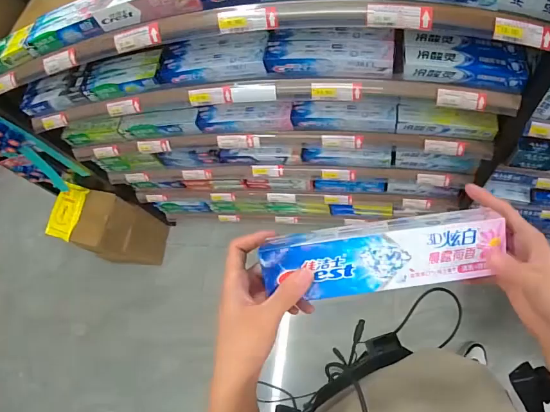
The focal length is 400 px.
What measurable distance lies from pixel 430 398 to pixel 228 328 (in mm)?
249

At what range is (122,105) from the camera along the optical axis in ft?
2.71

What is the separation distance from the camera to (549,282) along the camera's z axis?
0.29m

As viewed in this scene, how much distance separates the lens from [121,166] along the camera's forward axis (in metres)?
1.18

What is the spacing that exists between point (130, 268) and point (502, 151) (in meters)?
1.59

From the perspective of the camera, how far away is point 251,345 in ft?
1.15

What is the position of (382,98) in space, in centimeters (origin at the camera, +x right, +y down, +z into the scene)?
(22.5, -24.3, 83.0)

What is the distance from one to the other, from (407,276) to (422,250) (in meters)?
0.03

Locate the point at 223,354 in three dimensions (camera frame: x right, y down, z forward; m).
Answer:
(-0.053, 0.138, 0.357)

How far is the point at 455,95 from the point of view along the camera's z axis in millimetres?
659

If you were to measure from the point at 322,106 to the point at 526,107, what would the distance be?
434 mm

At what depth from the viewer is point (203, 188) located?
1354 mm

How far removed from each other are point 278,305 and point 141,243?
1.34 metres

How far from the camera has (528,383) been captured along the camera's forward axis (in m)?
0.33

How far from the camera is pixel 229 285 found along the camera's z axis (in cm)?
37.4

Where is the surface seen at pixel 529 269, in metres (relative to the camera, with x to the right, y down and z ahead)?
(0.223, 0.050, 0.294)

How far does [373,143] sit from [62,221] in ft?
3.87

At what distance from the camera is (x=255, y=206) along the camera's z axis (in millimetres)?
1465
